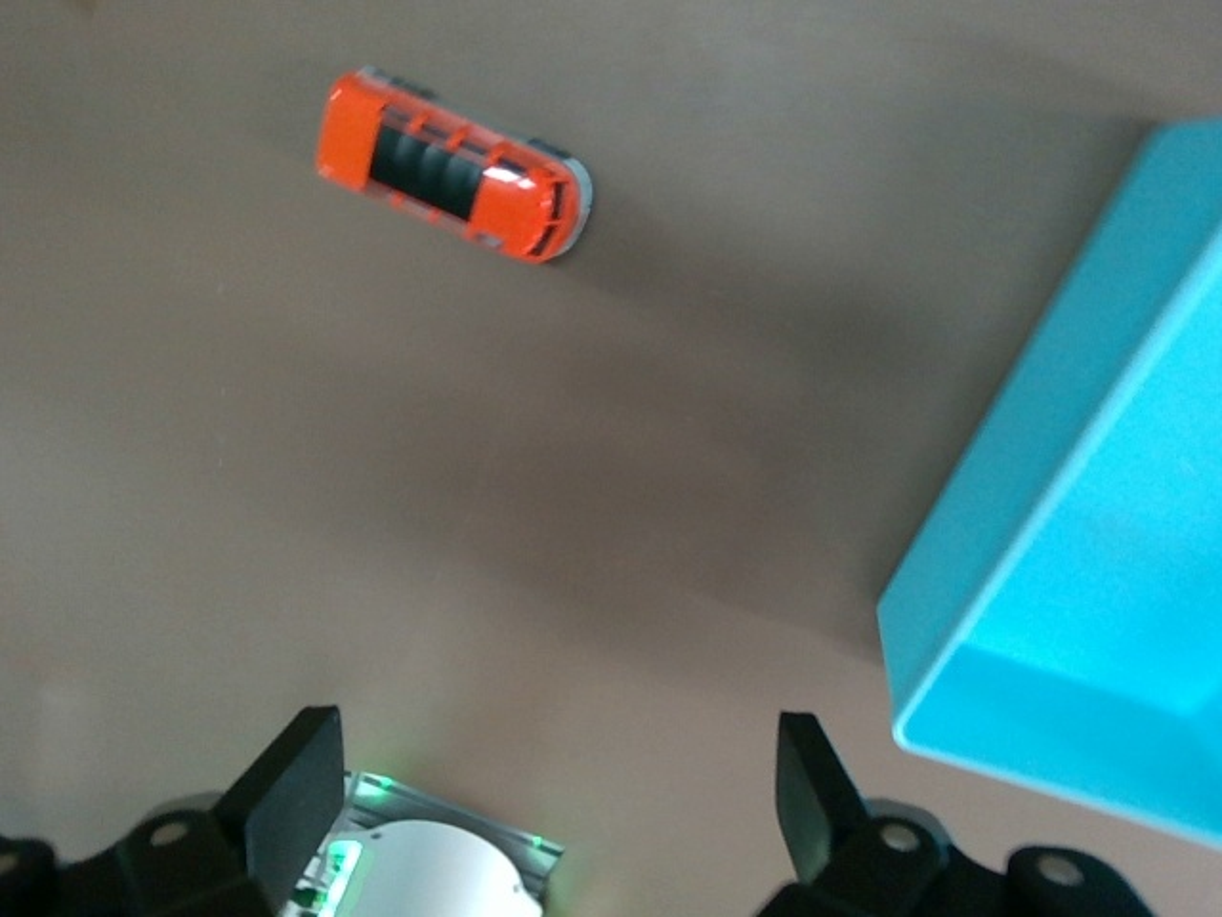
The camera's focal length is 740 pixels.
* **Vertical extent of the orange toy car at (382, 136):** 0.061 m
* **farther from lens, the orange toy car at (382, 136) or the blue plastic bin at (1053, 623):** the blue plastic bin
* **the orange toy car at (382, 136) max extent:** 0.123 m
